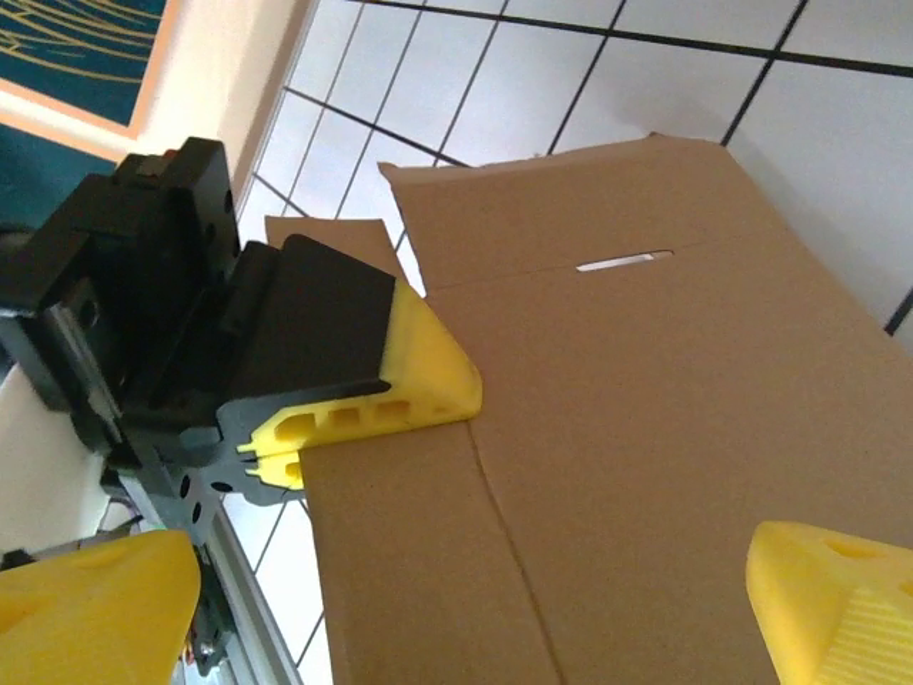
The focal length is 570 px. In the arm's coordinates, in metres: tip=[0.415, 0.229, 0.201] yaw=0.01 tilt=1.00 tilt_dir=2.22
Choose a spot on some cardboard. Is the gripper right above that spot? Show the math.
Cardboard: at (702, 393)
Where the gripper would land: (648, 537)
Error right in the image ≈ 0.005 m
Error up in the image ≈ 0.041 m
Image right, in the arm's axes = (cos(yaw), sin(yaw)) = (cos(0.01), sin(0.01)) = (1.000, 0.010)
Image up, in the arm's axes = (-sin(yaw), cos(yaw)) = (-0.010, 1.000)
Move = error right · image right + error up · image up = 0.005 · (1.000, 0.010) + 0.041 · (-0.010, 1.000) = (0.005, 0.041) m
Target = tip + move = (0.415, 0.229) + (0.005, 0.041) = (0.420, 0.270) m
Distance to move = √(0.005² + 0.041²) = 0.041 m
Lined up (within 0.02 m)? 0.041 ≥ 0.02, so no
